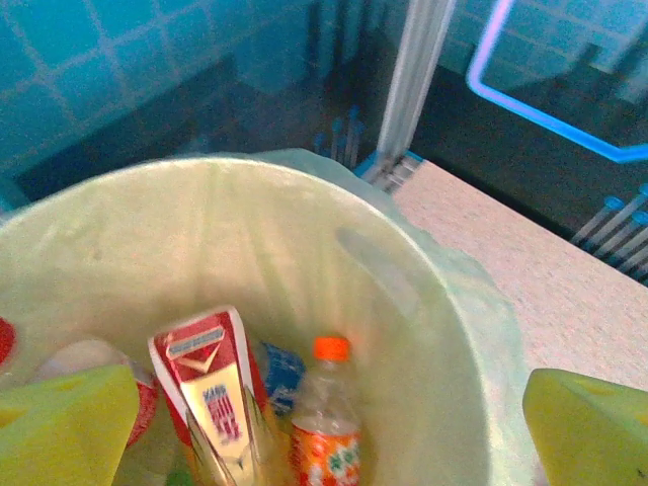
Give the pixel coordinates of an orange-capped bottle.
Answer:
(326, 420)

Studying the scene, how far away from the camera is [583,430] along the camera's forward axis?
0.241 ft

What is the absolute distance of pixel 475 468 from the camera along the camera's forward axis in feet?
0.531

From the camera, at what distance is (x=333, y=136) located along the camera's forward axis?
0.522 m

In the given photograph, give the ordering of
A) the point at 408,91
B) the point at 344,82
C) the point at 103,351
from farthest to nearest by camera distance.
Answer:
the point at 408,91
the point at 344,82
the point at 103,351

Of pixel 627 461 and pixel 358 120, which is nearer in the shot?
pixel 627 461

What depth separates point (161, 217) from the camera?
257 mm

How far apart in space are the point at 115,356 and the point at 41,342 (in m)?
0.044

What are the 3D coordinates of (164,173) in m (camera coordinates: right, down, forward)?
(-0.095, -0.041, 0.233)

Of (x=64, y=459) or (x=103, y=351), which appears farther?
(x=103, y=351)

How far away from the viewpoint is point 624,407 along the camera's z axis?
0.228 feet

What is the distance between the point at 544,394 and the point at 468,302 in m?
0.111

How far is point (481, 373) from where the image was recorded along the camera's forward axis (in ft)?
0.567

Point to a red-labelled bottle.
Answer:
[213,390]

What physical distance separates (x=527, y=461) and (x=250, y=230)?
20.6 cm

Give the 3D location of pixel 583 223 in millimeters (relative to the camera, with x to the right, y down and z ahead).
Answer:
(378, -28, 568)

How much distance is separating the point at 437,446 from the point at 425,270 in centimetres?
8.8

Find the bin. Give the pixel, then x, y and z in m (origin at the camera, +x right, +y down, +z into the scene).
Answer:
(425, 304), at (0.054, 0.033, 0.210)

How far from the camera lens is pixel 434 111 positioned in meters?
0.608

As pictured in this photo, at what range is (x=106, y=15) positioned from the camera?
8.39 inches
